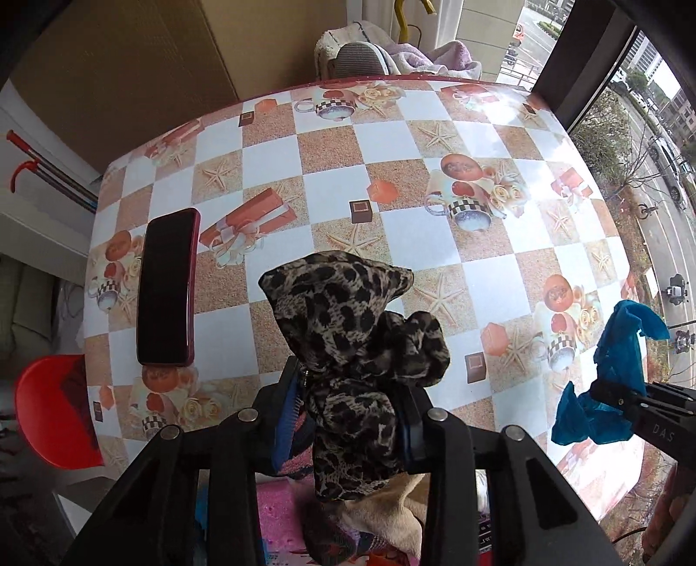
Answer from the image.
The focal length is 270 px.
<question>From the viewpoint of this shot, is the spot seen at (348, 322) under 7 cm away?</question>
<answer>Nope.</answer>
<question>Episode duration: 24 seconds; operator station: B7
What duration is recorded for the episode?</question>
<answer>The recorded episode duration is 24 seconds.</answer>
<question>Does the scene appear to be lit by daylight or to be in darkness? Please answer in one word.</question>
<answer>Daylight</answer>
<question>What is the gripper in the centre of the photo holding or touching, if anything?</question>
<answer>A leopard-print piece of fabric</answer>
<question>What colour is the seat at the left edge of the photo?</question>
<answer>Red</answer>
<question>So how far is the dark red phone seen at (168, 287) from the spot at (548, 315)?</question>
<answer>39.2 cm.</answer>
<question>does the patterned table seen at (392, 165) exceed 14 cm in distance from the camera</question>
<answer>Yep.</answer>
